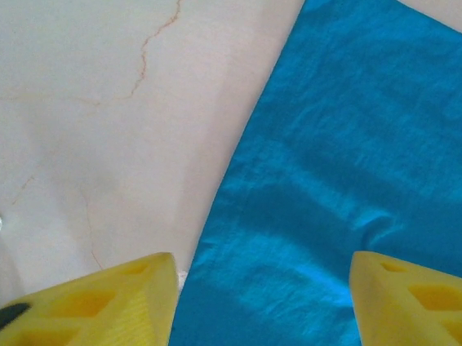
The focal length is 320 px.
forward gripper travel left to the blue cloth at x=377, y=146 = 10.5 cm
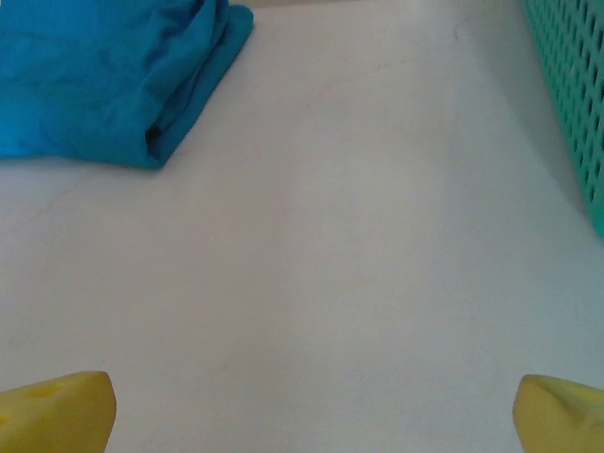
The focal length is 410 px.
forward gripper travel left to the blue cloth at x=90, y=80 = 23.1 cm
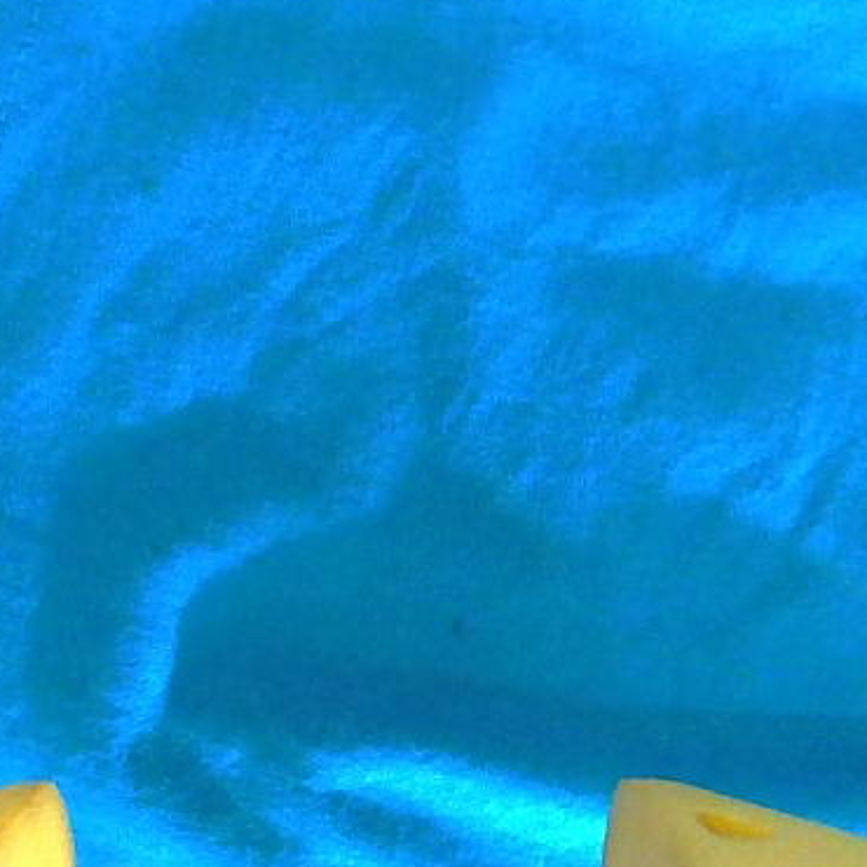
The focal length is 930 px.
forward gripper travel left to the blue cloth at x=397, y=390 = 4.6 cm
